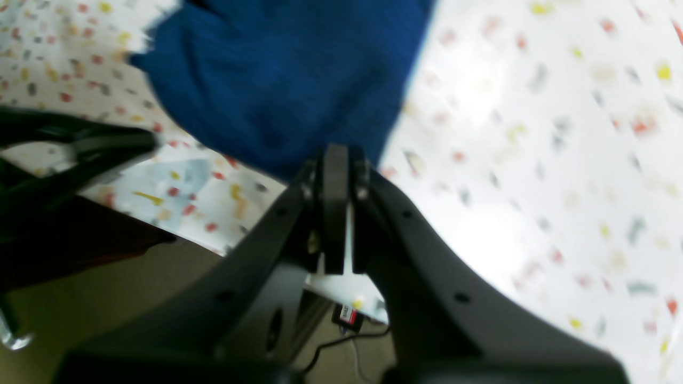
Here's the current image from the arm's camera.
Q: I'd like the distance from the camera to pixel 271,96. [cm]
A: About 19.4 cm
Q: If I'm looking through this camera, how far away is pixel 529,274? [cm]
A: About 18.2 cm
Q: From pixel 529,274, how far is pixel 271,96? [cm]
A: About 20.1 cm
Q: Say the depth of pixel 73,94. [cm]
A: About 26.6 cm
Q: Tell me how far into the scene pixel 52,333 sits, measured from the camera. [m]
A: About 1.434 m
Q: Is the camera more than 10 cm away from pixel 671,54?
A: Yes
